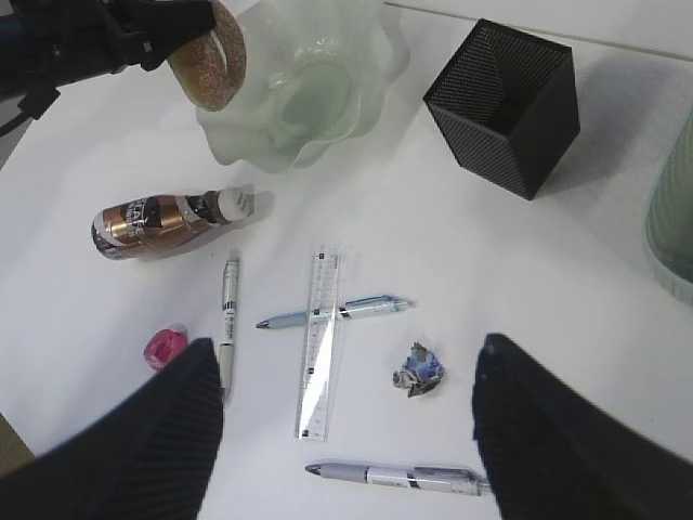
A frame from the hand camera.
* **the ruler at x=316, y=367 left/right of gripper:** Left.
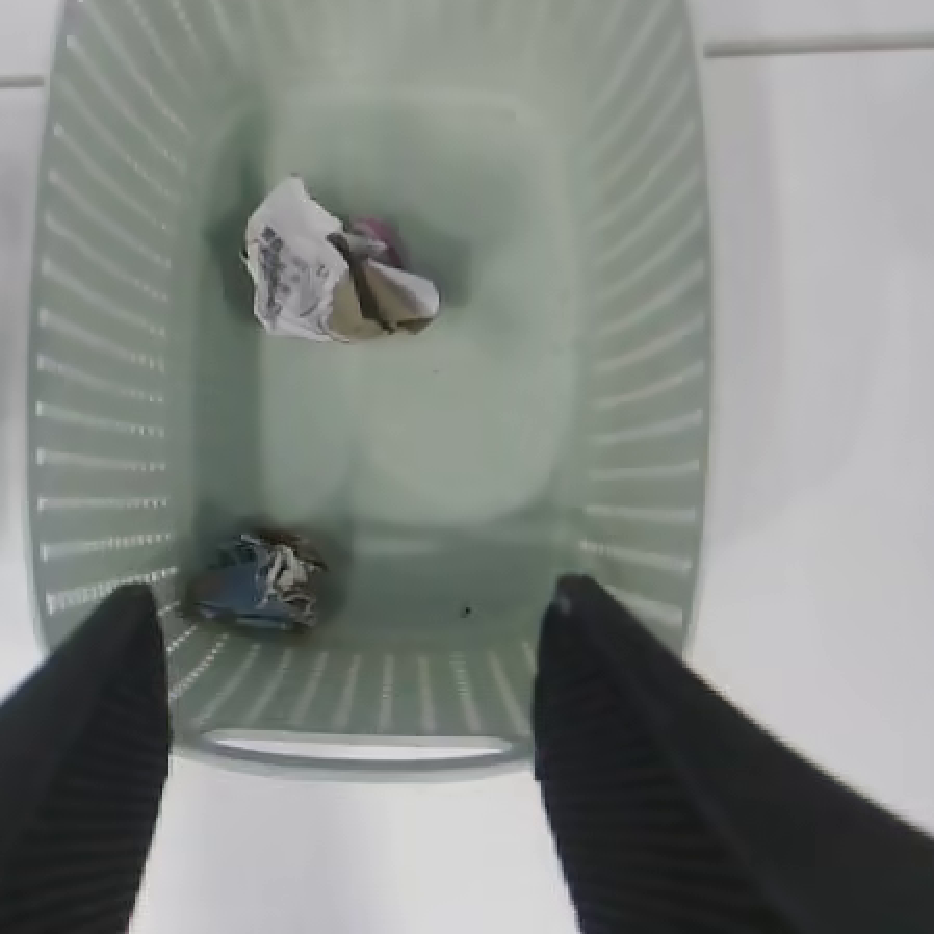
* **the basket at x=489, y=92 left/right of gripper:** Right.
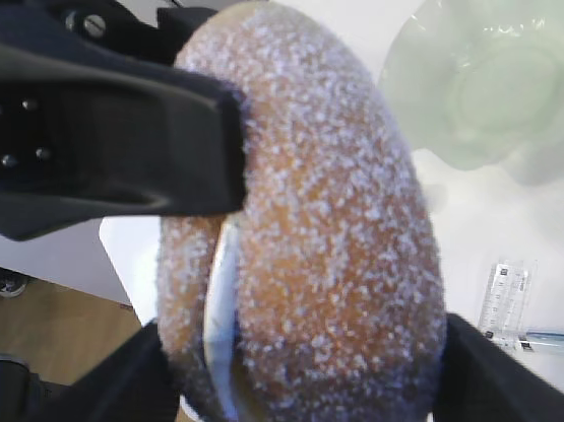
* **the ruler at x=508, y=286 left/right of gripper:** Right.
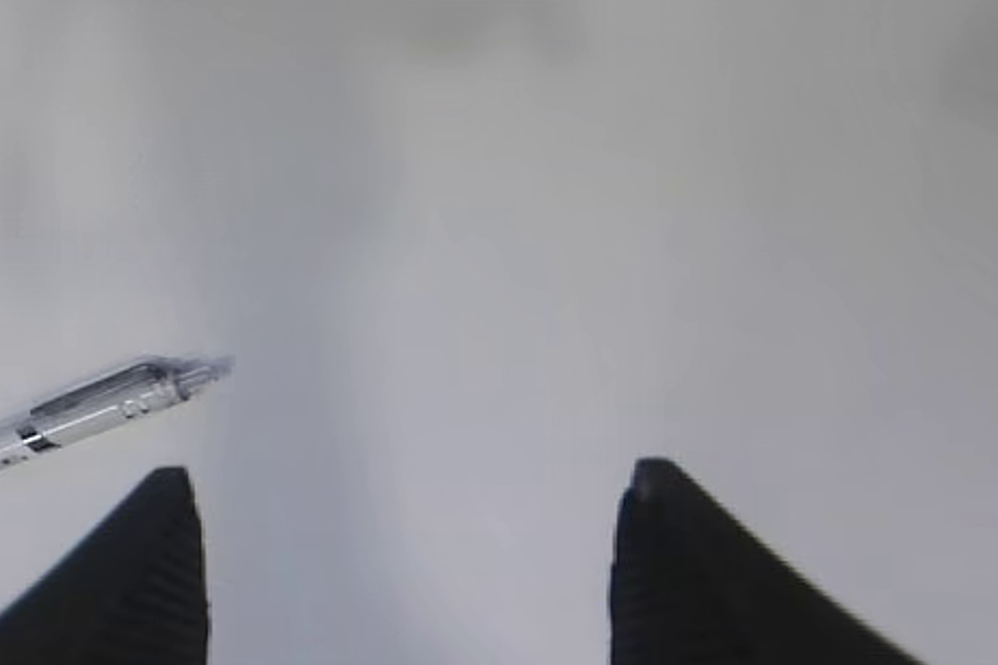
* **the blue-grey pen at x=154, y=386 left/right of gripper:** Left.
